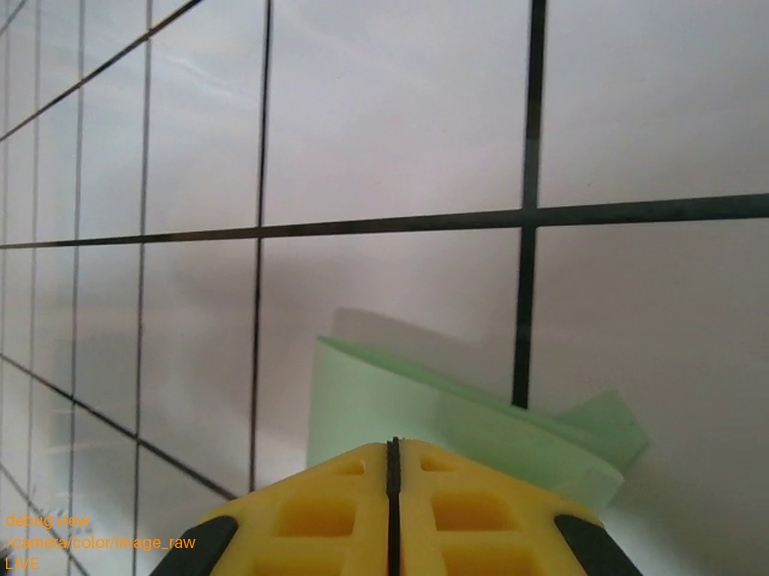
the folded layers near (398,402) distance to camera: 12.6 centimetres.
